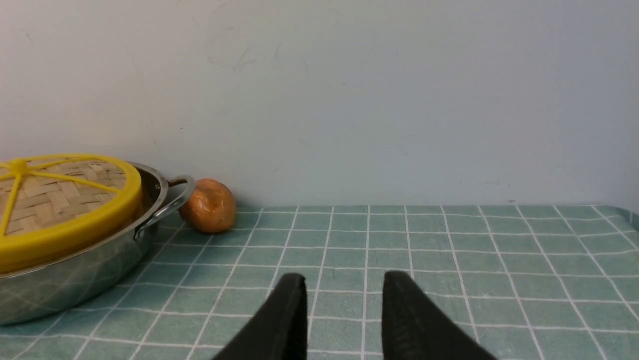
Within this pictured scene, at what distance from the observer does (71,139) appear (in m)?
0.606

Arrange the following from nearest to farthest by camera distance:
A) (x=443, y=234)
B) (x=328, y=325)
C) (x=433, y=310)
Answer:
(x=433, y=310) → (x=328, y=325) → (x=443, y=234)

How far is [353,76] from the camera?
54.1 centimetres

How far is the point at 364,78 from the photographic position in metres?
0.541

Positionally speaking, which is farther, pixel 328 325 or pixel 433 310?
pixel 328 325

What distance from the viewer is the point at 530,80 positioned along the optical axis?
0.522 m

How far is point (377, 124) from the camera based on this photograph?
565 millimetres

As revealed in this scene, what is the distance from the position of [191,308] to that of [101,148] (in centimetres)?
29.2

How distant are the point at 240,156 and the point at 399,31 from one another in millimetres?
254

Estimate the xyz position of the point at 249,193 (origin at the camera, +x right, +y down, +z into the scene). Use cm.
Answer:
(-10.9, 0.7, 62.4)

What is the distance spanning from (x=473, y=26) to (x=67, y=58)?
48.2 centimetres

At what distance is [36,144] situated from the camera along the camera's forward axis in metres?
0.613

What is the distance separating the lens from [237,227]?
1.920 feet

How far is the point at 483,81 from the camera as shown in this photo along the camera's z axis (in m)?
0.528

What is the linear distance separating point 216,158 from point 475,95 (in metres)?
0.337

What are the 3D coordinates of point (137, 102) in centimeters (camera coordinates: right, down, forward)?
(-24.3, -10.9, 57.6)

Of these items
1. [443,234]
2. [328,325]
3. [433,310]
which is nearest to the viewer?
[433,310]

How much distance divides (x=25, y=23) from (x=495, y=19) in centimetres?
54.7

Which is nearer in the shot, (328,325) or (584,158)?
(328,325)

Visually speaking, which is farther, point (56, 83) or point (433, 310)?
point (56, 83)

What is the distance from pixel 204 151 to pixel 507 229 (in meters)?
0.392

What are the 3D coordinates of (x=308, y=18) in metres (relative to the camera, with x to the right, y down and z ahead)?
(-0.023, -0.192, 0.513)

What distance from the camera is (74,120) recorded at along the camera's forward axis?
593mm
